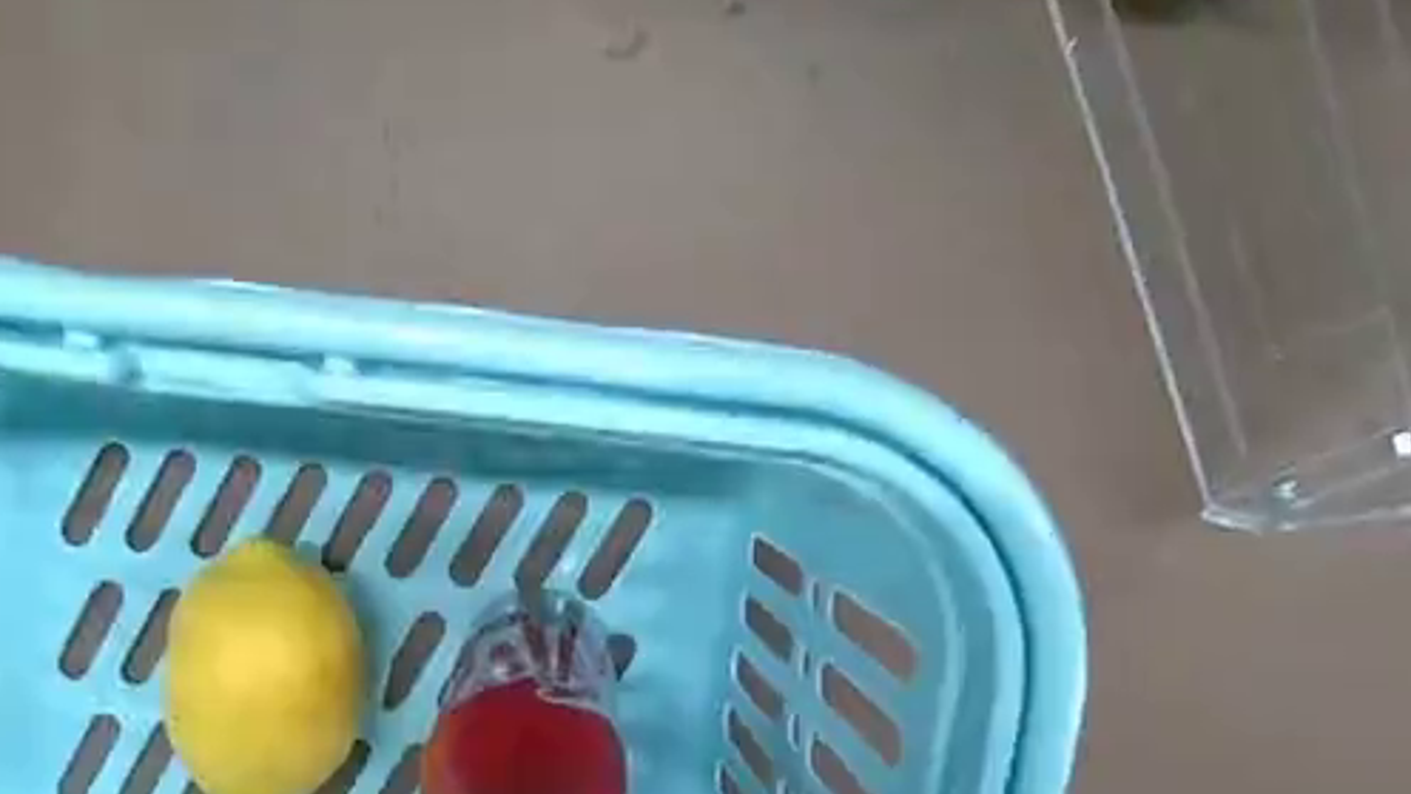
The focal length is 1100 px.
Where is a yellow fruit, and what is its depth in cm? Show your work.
Position in the image: (263, 641)
Edge pixels: (166, 677), (362, 677)
Span in pixels = 362 - 166 = 196 px
Real span ≈ 5.7 cm
Depth = focal length * real span / span in pixels = 1100 * 5.7 / 196 = 32.0 cm
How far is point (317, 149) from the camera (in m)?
0.347
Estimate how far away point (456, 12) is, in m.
0.339
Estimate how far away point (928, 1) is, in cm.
33.9
